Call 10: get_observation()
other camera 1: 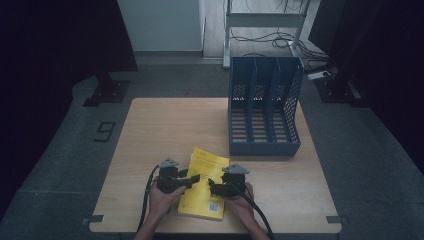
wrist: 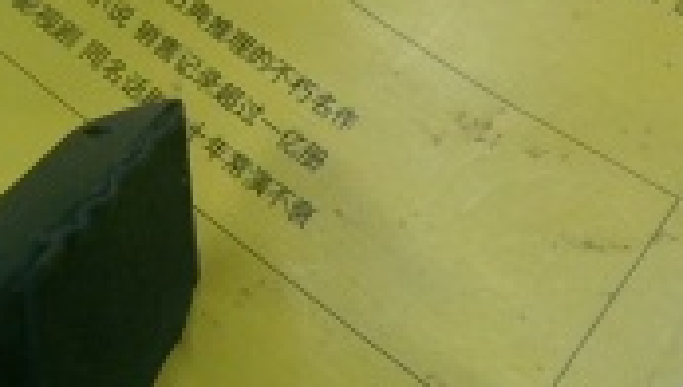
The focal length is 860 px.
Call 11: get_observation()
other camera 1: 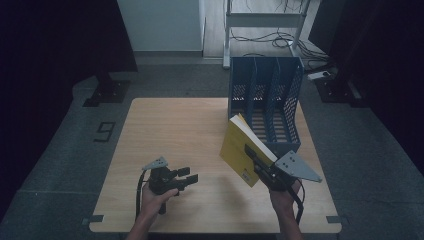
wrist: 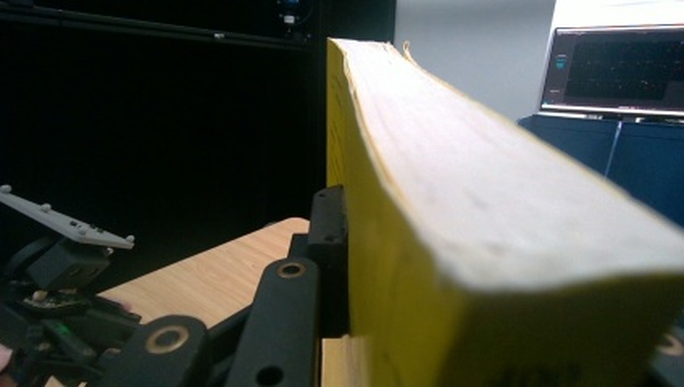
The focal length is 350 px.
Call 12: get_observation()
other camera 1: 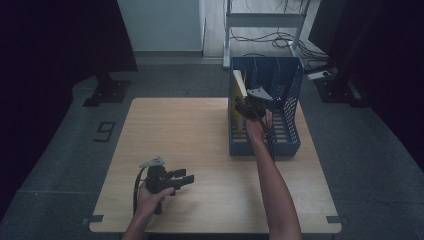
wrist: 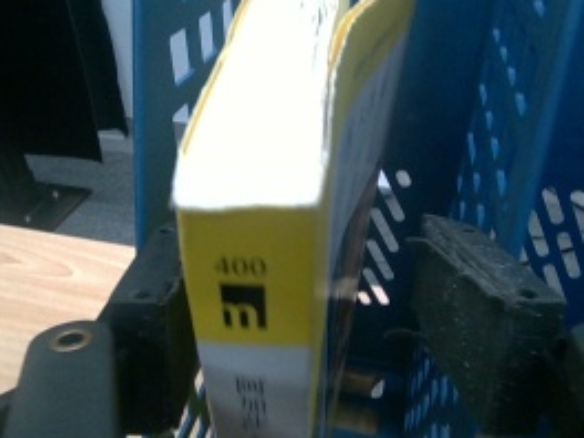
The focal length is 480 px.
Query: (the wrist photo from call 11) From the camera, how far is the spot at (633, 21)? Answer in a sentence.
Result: The spot at (633, 21) lies at roughly 1424 millimeters from the camera.
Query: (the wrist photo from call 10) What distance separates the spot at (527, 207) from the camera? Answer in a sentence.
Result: The photo places the spot at (527, 207) at a depth of 88 millimeters.
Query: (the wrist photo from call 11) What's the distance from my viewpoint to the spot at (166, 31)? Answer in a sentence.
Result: The depth of the spot at (166, 31) is 1078 millimeters.
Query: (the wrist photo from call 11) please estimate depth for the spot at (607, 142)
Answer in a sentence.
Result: Seen from the camera, the spot at (607, 142) lies at a depth of 363 millimeters.
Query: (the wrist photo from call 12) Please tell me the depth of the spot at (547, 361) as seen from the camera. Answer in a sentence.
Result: Looking through the camera, the spot at (547, 361) is about 71 millimeters away.
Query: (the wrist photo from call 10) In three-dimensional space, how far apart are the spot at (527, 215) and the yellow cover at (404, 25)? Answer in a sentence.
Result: The actual distance between the spot at (527, 215) and the yellow cover at (404, 25) is close to 27 millimeters.
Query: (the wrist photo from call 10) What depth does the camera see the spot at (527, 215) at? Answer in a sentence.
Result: From the lens, the spot at (527, 215) is about 87 millimeters away.
